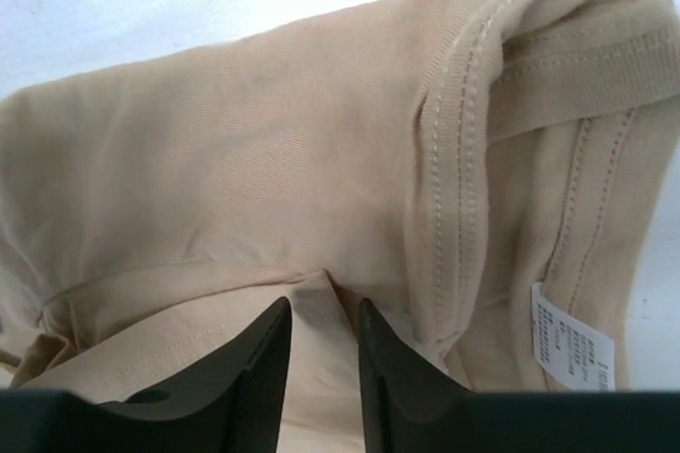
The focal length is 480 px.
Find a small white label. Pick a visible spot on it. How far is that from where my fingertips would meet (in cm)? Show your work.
Where the fingertips would meet: pixel (323, 307), depth ~ 14.9 cm
Small white label: pixel (576, 353), depth ~ 13.2 cm
Ahead = object depth - fingertip depth = 13.2 - 14.9 = -1.7 cm
Right of the fingertips ~ 7.1 cm
Down from the fingertips ~ 1.1 cm
Total distance = sqrt(ahead**2 + right**2 + down**2) = sqrt((-1.7)**2 + 7.1**2 + 1.1**2) = 7.4 cm
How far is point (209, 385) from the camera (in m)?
0.08
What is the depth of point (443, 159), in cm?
11.3
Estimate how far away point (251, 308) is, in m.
0.17
